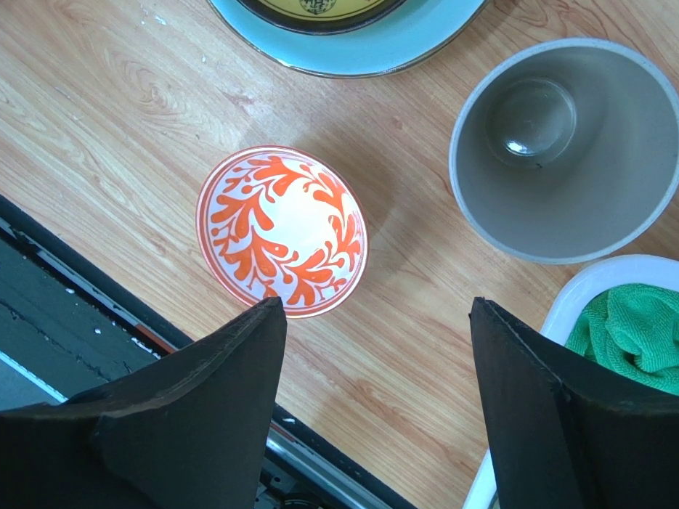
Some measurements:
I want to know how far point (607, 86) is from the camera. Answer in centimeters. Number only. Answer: 20.9
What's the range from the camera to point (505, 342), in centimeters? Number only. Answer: 10.2
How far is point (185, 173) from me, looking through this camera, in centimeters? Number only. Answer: 36.8
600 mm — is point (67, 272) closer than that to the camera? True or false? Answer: True
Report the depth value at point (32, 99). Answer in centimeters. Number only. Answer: 38.0
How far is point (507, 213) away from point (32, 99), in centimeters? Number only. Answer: 36.8
